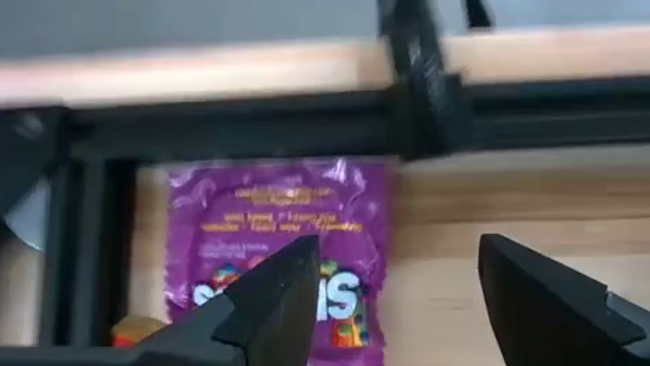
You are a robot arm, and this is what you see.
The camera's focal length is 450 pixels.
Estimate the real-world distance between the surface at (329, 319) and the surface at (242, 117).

3.0 inches

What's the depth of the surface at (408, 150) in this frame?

5.4 inches

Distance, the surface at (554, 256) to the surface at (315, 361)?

3.5 inches

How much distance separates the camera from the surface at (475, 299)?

5.9 inches

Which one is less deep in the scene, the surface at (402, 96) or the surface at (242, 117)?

the surface at (402, 96)

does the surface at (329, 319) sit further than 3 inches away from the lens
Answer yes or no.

yes

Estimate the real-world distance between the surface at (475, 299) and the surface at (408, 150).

2.3 inches

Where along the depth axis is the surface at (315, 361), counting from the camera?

6.0 inches

